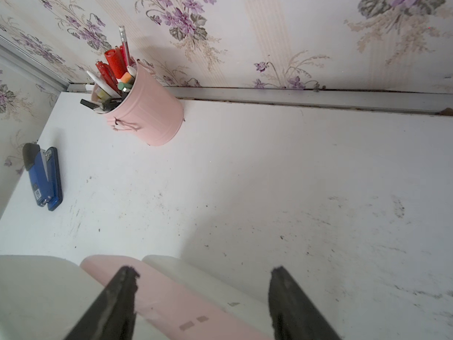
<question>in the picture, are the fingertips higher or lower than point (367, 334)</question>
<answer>Higher.</answer>
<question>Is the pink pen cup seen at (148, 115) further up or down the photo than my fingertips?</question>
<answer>Up.</answer>
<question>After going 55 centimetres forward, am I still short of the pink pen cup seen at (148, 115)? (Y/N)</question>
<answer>N.</answer>
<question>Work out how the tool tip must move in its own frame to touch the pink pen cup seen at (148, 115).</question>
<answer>Left 7.6 centimetres; down 4.5 centimetres; forward 27.8 centimetres.</answer>
